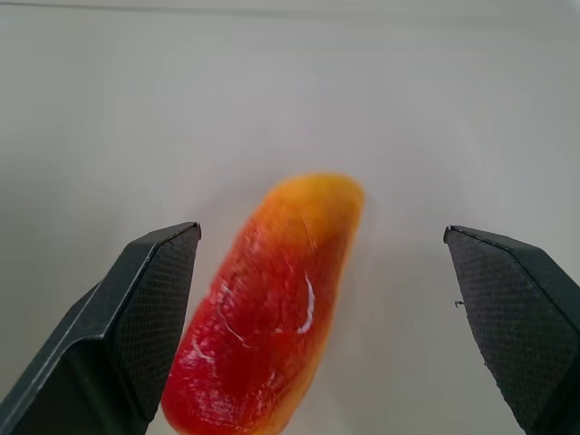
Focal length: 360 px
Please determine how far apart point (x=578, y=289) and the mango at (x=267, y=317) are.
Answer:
Close to 8.5 centimeters.
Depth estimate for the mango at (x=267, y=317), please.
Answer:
Around 12.2 centimeters.
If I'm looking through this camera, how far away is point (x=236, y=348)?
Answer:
11.6 centimeters.
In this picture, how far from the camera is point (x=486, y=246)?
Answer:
Depth: 8.2 centimeters.
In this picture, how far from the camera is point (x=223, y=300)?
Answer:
Point (x=223, y=300) sits about 12.5 centimeters away.
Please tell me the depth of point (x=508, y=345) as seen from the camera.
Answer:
7.3 centimeters.
